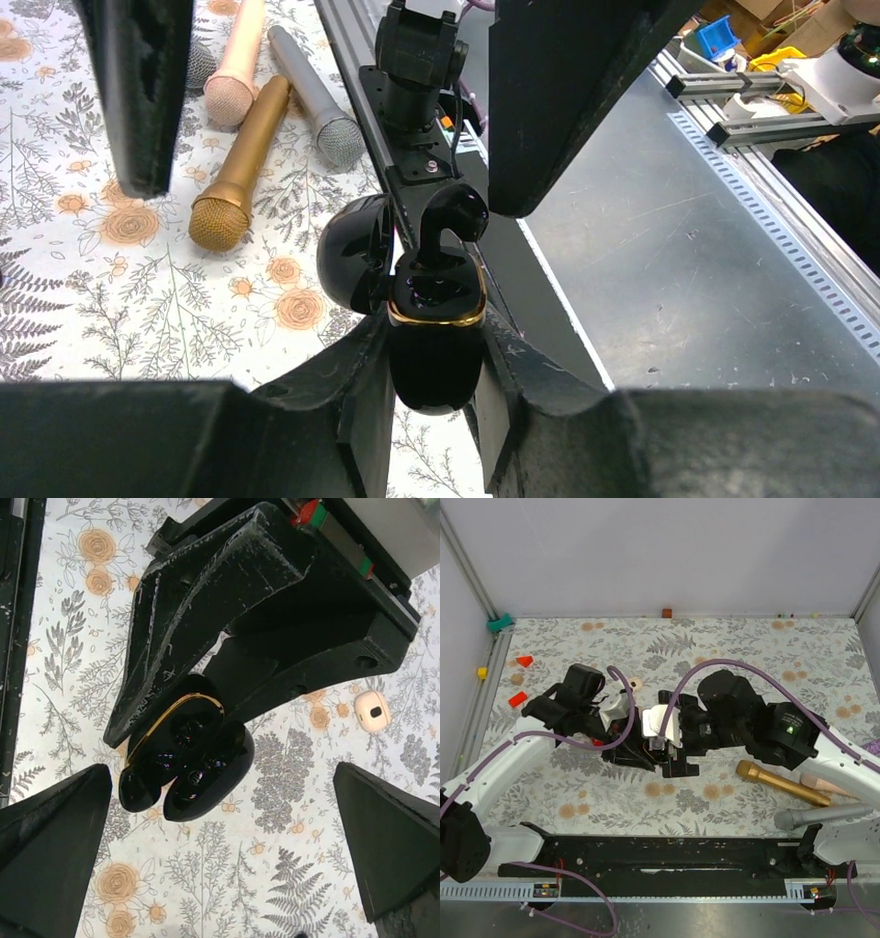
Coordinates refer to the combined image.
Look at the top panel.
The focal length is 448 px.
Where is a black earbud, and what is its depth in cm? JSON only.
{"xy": [442, 212], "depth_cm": 12.6}
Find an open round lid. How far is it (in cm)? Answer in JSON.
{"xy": [354, 254], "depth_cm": 9.2}
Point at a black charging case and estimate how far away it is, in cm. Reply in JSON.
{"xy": [436, 359], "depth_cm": 9.5}
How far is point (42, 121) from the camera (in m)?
0.434
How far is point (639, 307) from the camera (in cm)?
46.8
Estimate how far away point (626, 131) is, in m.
0.636
